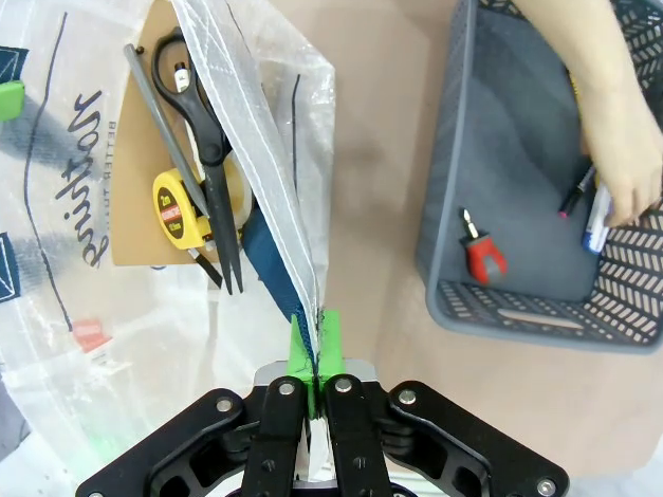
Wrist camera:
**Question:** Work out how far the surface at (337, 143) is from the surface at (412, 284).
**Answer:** 15.5 cm

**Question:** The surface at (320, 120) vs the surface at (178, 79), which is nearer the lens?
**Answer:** the surface at (178, 79)

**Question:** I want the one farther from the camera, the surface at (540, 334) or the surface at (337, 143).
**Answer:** the surface at (337, 143)

